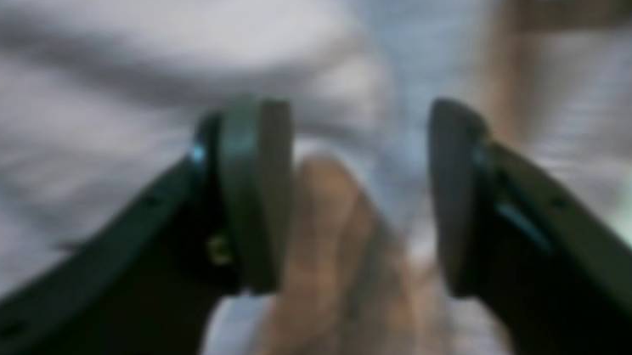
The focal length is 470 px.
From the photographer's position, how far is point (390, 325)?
136mm

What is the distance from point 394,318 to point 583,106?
8.6 centimetres

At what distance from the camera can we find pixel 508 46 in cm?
13.4

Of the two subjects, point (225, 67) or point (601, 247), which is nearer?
point (601, 247)

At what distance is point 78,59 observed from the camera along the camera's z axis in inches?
5.48

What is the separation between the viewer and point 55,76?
5.53 inches

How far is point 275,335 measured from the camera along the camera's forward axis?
137 mm

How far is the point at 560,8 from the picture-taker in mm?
134

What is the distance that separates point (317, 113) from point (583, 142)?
81mm

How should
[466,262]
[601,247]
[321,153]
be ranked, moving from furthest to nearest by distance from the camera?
[321,153] > [466,262] > [601,247]

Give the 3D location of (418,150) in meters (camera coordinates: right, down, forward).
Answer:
(0.029, -0.008, 0.128)

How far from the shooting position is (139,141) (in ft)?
0.426

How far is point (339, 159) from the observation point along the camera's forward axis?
0.427ft

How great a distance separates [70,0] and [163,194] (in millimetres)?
86

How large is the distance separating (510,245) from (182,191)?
0.058m

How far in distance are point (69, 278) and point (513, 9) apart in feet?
0.430

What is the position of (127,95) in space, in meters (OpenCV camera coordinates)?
(-0.052, -0.023, 0.134)

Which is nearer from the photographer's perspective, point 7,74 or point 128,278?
point 128,278

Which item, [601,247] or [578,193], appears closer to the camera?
[601,247]

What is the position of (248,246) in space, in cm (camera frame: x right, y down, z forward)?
(-1.2, 1.3, 9.0)

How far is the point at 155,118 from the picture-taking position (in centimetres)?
13.1

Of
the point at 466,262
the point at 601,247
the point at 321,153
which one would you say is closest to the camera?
the point at 601,247

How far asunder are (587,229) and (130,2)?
13.1 cm
